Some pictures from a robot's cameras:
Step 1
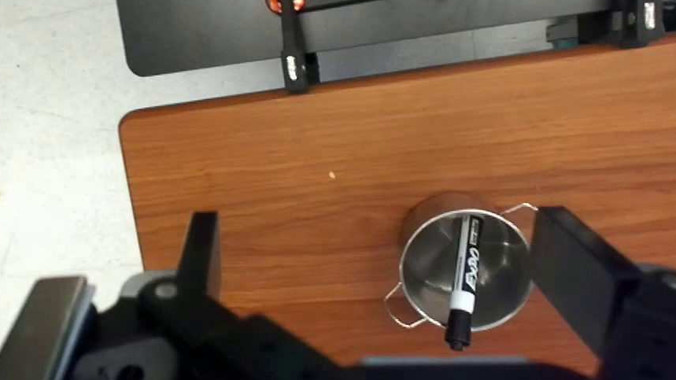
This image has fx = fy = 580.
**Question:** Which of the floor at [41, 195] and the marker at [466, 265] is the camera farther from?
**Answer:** floor

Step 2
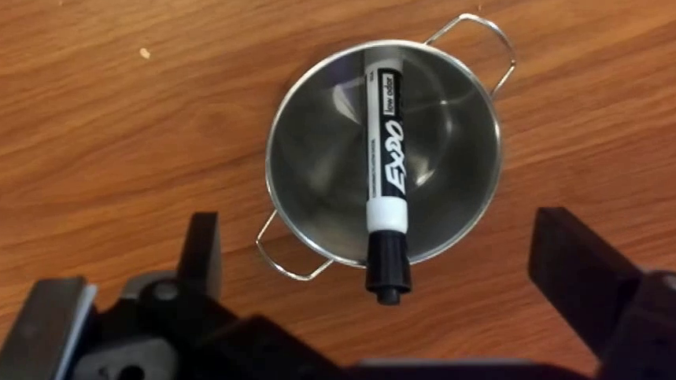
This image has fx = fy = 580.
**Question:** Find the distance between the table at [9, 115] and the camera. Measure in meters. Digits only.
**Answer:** 0.30

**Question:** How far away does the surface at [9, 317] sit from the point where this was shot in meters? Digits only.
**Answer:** 0.33

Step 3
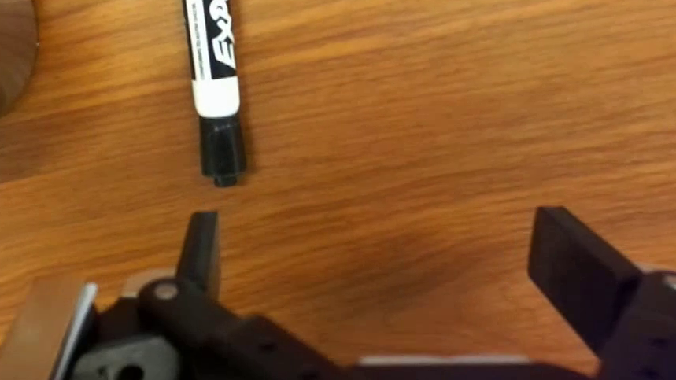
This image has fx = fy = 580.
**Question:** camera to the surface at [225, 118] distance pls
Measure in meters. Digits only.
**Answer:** 0.22

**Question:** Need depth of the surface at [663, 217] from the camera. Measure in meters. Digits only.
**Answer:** 0.24

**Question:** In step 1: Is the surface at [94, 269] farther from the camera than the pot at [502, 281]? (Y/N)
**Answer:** Y

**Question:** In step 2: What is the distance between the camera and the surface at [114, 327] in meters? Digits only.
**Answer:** 0.11

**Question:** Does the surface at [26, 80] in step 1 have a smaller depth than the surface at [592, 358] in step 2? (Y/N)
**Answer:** N

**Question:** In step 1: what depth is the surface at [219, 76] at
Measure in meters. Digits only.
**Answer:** 1.28

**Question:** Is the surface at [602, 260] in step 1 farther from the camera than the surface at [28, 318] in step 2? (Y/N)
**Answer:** Y

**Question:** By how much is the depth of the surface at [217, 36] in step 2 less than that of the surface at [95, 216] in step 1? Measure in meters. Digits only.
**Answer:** 1.10

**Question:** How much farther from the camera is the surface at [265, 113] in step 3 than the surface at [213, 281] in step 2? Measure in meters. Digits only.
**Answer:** 0.10

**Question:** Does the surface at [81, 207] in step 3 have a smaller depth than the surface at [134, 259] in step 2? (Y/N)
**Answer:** Y

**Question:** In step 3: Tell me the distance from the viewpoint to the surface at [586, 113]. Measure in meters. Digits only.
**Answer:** 0.23

